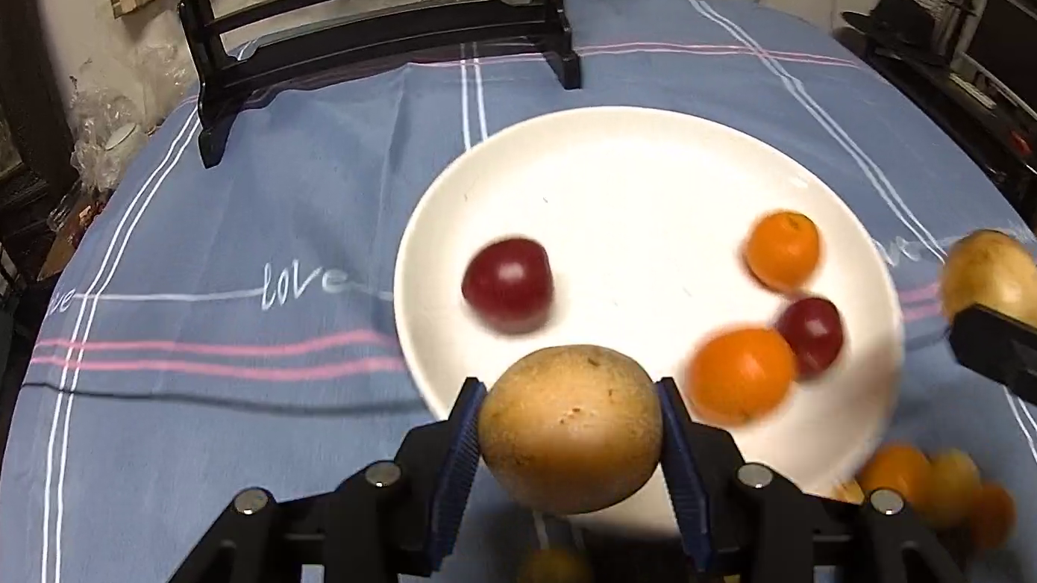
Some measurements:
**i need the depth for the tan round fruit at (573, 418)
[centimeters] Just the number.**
9.5

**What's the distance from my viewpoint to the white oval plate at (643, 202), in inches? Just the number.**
10.7

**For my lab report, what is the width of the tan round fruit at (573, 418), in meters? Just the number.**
0.042

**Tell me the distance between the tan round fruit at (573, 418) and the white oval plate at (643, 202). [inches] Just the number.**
7.7

